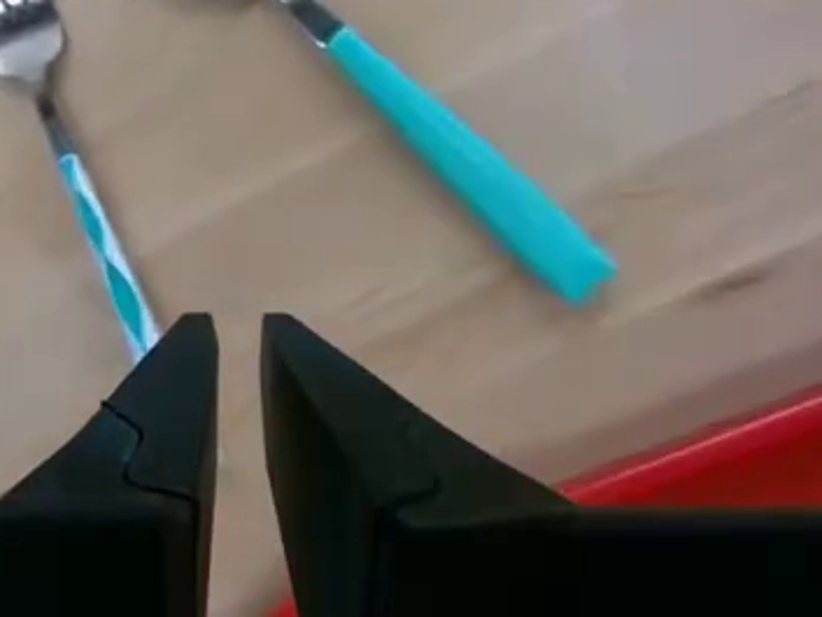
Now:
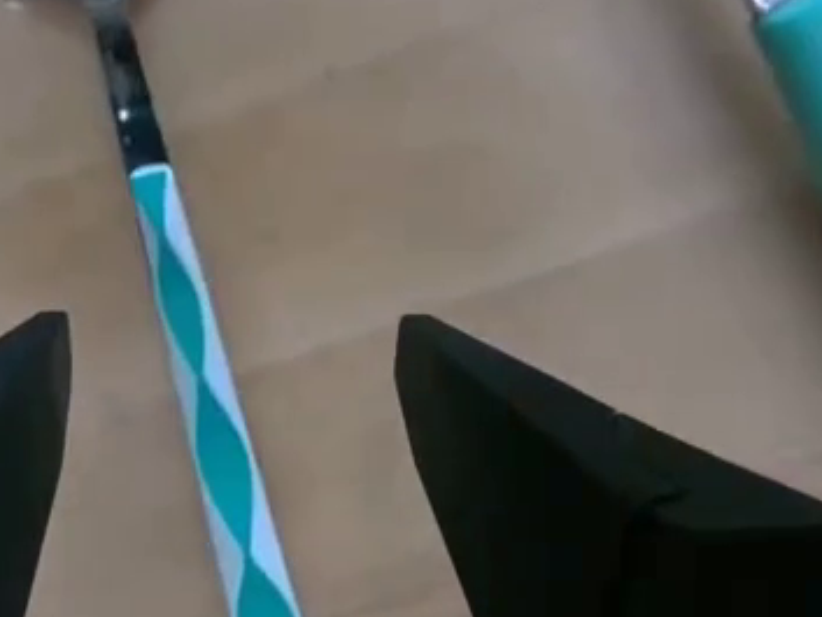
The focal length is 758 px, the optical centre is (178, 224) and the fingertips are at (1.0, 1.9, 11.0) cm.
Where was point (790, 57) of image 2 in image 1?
[342, 62]
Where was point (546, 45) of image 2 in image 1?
[237, 80]
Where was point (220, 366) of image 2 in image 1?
[113, 246]
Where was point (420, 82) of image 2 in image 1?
[185, 104]
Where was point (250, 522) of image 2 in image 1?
[142, 329]
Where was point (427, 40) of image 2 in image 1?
[184, 85]
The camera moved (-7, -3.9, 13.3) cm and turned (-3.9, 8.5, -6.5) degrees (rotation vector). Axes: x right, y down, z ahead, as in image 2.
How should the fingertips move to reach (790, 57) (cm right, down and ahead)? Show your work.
Same point in image 1: (342, 62)
Lens distortion: small
Without the rotation = (342, 62) rotated by (3.9, -8.5, 6.5) degrees = (249, 25)
Shift in x = 249 - 790 = -541 px
Pixels from centre = 249 - 178 = 71 px
Depth = (focal length * move right - pixels from centre * move ahead) / shift = (758 * (-7) - 71 * 13.3) / (-541) = (-5306 - 944.3) / (-541) = -6250.3 / (-541) = 11.6 cm
Right of the camera = (x - centre x) * depth / focal length = (790 - 178) * 11.6 / 758 = 9.4 cm
Down from the camera = (y - centre y) * depth / focal length = (57 - 224) * 11.6 / 758 = -2.6 cm
From the fingertips = (right, down, depth) - fingertips = (9.4, -2.6, 11.6) - (1.0, 1.9, 11.0) = (8.4, -4.5, 0.6) cm
Between the fingers? no
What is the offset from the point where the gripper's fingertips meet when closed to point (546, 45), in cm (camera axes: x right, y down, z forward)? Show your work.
Same point in image 1: (237, 80)
Lens distortion: small
Without the rotation = (237, 80) rotated by (3.9, -8.5, 6.5) degrees = (144, 27)
Shift in x = 144 - 546 = -402 px
Pixels from centre = 144 - 178 = -34 px
Depth = (focal length * move right - pixels from centre * move ahead) / shift = (758 * (-7) - (-34) * 13.3) / (-402) = (-5306 - (-452.2)) / (-402) = -4853.8 / (-402) = 12.1 cm
Right of the camera = (x - centre x) * depth / focal length = (546 - 178) * 12.1 / 758 = 5.9 cm
Down from the camera = (y - centre y) * depth / focal length = (45 - 224) * 12.1 / 758 = -2.9 cm
From the fingertips = (right, down, depth) - fingertips = (5.9, -2.9, 12.1) - (1.0, 1.9, 11.0) = (4.9, -4.8, 1.1) cm
Between the fingers? no
